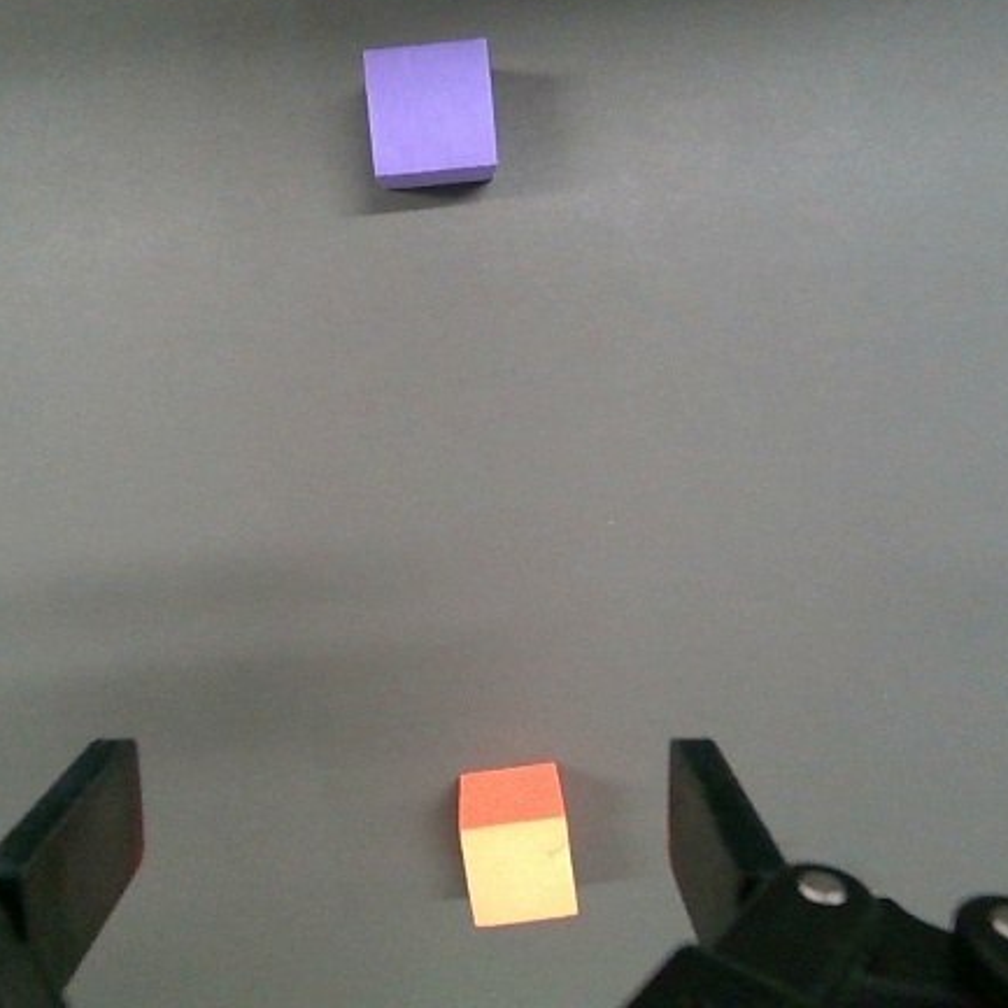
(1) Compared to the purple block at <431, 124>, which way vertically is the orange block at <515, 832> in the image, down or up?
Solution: Down.
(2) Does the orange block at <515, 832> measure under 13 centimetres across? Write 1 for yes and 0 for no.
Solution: 1
